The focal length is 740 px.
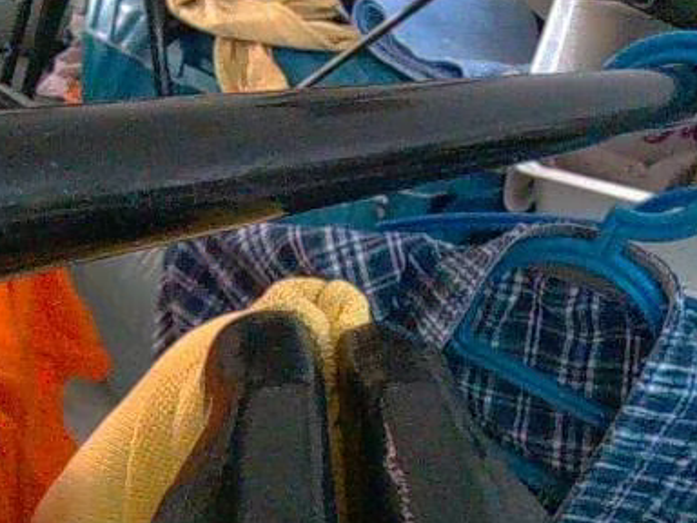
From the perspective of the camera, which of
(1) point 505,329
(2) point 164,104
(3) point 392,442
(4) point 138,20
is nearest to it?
(3) point 392,442

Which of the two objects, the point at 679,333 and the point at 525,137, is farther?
the point at 679,333

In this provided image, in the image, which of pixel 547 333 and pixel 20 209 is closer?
pixel 20 209

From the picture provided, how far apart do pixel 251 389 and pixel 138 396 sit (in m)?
0.04

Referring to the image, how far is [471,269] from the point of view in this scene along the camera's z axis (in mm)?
269

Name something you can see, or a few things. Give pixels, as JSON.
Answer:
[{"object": "yellow cloth", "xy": [304, 313]}]

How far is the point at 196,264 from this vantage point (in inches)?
10.94

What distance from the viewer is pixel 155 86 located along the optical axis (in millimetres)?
868

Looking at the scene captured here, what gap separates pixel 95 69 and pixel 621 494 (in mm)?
898

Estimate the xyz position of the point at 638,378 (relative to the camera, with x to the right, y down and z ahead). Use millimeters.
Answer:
(93, 38, 246)

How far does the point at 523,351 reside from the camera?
0.905ft

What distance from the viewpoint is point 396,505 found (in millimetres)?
62

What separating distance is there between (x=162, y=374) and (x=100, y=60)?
94.3cm

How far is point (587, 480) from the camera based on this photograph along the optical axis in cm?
25.3

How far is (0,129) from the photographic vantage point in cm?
8.0

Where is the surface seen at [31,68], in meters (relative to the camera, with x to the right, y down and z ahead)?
(-0.431, -0.263, 0.977)

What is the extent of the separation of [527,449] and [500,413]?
16mm

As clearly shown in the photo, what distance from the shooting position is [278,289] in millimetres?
126
